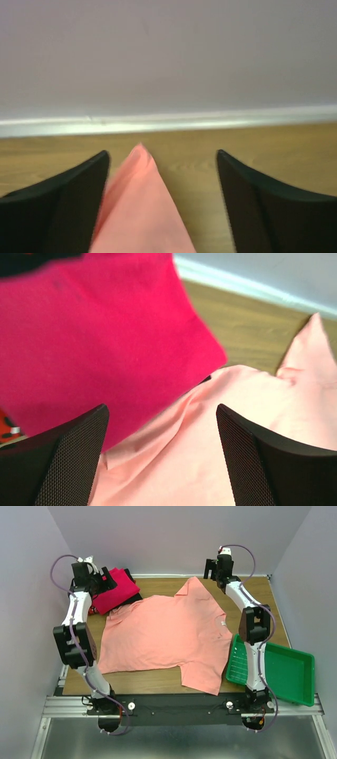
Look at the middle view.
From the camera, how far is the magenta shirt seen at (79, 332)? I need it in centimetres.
19.7 cm
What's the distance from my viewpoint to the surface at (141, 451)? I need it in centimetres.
28.9 cm
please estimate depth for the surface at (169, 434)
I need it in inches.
12.4 in
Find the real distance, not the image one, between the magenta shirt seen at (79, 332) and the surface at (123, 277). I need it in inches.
3.0 in
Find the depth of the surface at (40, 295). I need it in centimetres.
18.0 cm
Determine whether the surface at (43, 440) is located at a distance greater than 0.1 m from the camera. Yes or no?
no
